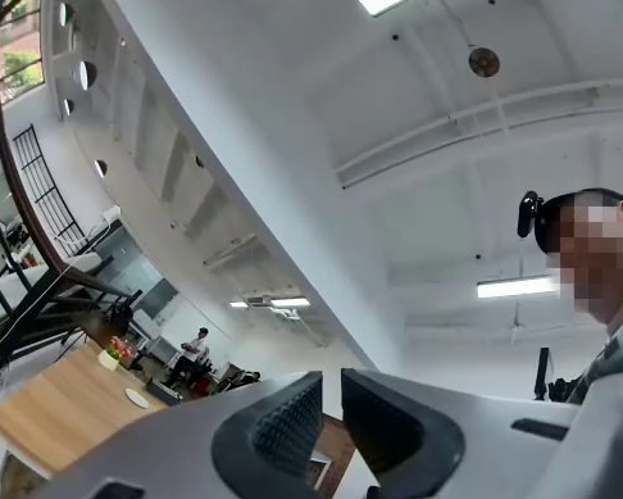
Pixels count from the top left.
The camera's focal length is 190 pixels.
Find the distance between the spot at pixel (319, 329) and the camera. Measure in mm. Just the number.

4486

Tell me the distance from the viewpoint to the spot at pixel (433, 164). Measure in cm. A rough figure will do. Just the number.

166

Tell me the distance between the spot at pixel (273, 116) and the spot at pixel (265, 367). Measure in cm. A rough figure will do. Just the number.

544

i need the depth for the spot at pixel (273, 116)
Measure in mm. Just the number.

1809

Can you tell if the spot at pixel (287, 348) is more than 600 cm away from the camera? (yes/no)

no

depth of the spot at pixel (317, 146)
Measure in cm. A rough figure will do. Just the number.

218

